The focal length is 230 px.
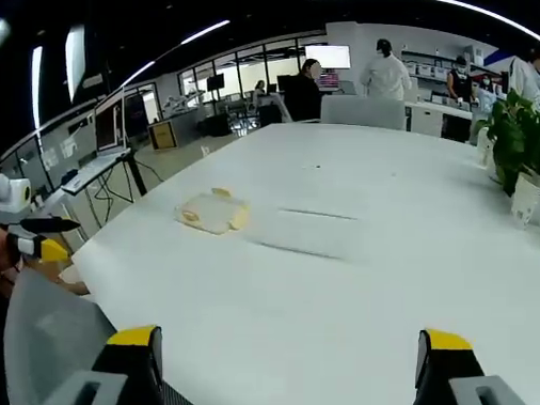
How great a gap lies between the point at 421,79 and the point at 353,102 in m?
4.050

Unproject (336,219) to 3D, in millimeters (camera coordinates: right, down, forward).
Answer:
(122, 31, 398)

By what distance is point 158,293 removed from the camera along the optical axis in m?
0.305

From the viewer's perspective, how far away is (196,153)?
3812 millimetres

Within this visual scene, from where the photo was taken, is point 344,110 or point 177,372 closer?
point 177,372

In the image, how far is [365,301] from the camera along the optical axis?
0.241 metres

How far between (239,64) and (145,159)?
3.520 m

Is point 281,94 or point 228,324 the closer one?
point 228,324

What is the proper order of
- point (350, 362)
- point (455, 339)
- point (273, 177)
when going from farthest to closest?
point (273, 177) → point (350, 362) → point (455, 339)

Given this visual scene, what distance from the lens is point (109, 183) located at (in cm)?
357.7

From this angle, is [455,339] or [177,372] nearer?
[455,339]

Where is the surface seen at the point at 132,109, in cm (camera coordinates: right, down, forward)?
(-397.6, -274.8, 521.4)

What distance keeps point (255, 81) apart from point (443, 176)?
5.927 metres

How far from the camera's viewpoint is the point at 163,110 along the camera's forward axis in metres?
4.666

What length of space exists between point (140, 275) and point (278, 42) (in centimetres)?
621.8

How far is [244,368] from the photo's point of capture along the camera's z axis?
0.635ft

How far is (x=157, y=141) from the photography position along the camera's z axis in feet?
15.602

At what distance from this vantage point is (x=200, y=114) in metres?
4.845

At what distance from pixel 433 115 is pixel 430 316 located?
2.752m

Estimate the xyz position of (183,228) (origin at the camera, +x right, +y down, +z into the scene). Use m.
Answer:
(-0.188, 0.052, 0.456)

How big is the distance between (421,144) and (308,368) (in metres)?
0.896

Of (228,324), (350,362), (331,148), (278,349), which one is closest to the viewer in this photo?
(350,362)

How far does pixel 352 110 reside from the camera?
3.455ft
